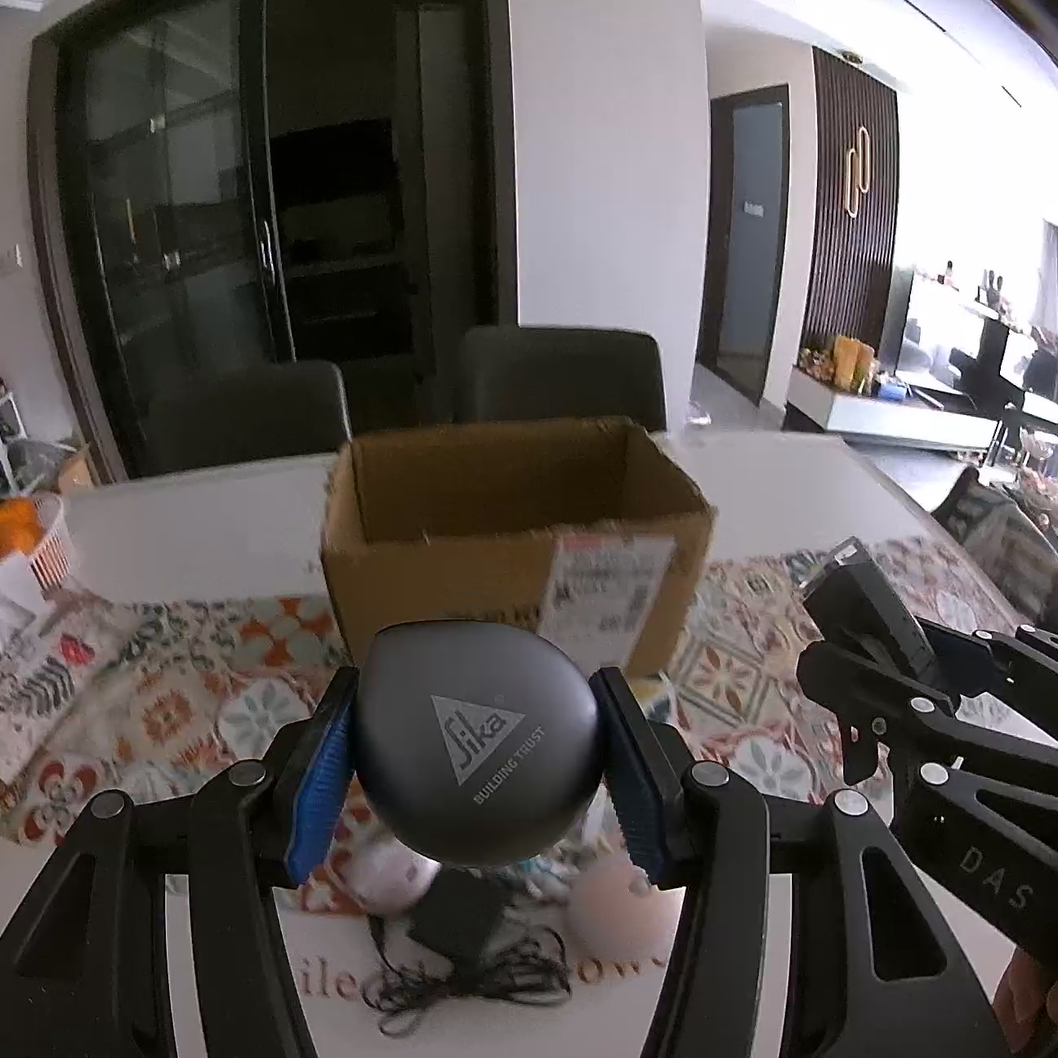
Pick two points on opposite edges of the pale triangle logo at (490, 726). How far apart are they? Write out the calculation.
Actual span ≈ 1.6 cm
Opposite edges: (444, 741), (524, 717)
Span in pixels = √((524 - 444)² + (741 - 717)²) = 84 px
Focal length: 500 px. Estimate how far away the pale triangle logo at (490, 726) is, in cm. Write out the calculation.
Distance from the camera = focal length · actual span / span in pixels = 500 · 1.6 / 84 = 9.5 cm
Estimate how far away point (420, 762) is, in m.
0.091
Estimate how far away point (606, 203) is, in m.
1.160
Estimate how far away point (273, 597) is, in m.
0.464
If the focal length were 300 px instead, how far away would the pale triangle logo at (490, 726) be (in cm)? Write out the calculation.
Distance from the camera = focal length · actual span / span in pixels = 300 · 1.6 / 84 = 5.7 cm
